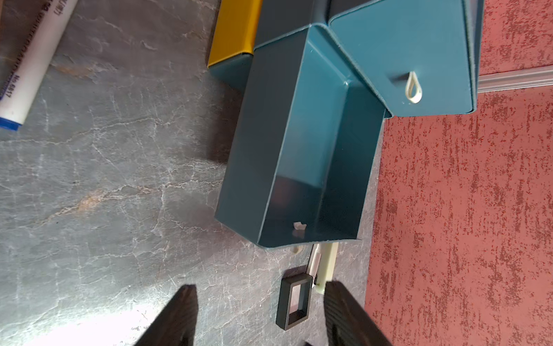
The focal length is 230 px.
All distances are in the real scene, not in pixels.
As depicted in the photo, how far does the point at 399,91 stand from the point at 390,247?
2.111ft

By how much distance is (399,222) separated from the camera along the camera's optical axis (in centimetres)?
75.6

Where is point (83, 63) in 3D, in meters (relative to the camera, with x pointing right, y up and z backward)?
(-0.156, 0.083, -0.175)

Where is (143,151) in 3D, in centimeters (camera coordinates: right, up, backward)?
(-12.8, 2.0, -21.7)

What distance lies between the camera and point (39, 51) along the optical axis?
0.480ft

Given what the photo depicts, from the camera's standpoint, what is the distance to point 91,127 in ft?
0.604

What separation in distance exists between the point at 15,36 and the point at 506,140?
0.899 m

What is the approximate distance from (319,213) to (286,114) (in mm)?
203

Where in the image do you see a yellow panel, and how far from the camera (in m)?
[239,7], 0.228 m

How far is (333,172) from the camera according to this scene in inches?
13.38

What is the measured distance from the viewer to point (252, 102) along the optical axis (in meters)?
0.198

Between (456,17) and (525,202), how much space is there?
26.72 inches

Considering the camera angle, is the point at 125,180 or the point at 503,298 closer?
the point at 125,180

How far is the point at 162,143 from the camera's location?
230 mm

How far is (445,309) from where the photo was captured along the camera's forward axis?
66.9 centimetres

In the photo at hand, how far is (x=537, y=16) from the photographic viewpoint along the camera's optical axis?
1.433 feet

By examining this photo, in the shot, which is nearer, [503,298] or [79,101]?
[79,101]

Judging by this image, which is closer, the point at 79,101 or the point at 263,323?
the point at 79,101
